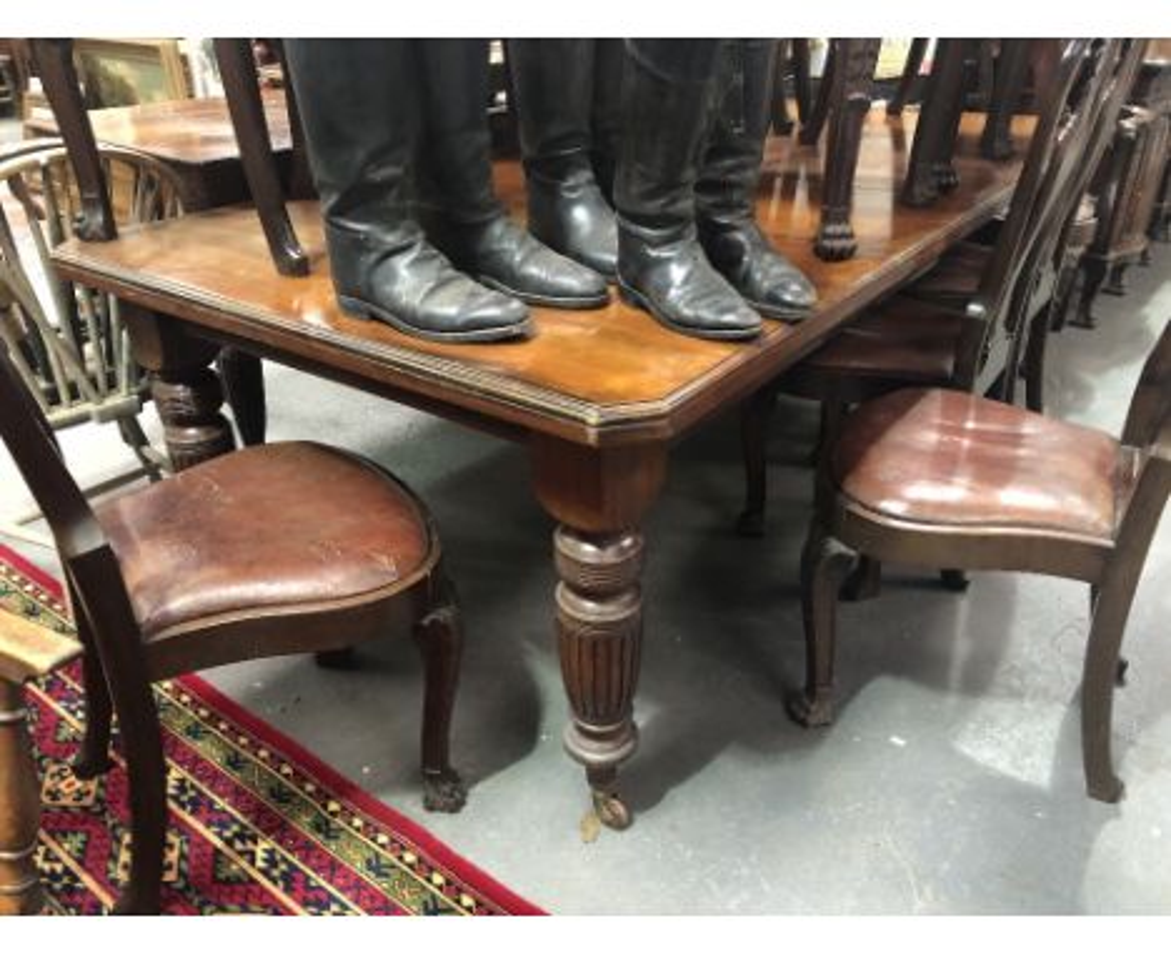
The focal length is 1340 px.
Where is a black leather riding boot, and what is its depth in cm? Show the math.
Position in the image: (379, 196)
Endpoints: (316, 41), (441, 339)
Span in the image = sqrt((441 - 316)^2 + (339 - 41)^2) = 323 px
Real span: about 40.1 cm
Distance = focal length * real span / span in the image = 1340 * 40.1 / 323 = 166.4 cm
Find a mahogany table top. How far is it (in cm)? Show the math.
Position in the image: (566, 346)
Endpoints: (63, 271), (1002, 203)
Span in the image = sqrt((1002 - 63)^2 + (271 - 203)^2) = 941 px
Real span: about 123.1 cm
Distance = focal length * real span / span in the image = 1340 * 123.1 / 941 = 175.3 cm
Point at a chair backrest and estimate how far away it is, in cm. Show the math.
Position in the image: (1044, 201)
Endpoints: (972, 386), (1107, 41)
Span in the image = sqrt((1107 - 972)^2 + (386 - 41)^2) = 370 px
Real span: about 56.4 cm
Distance = focal length * real span / span in the image = 1340 * 56.4 / 370 = 204.3 cm
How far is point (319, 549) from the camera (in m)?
1.73
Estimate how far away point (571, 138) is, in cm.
183.3
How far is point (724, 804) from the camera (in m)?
1.99
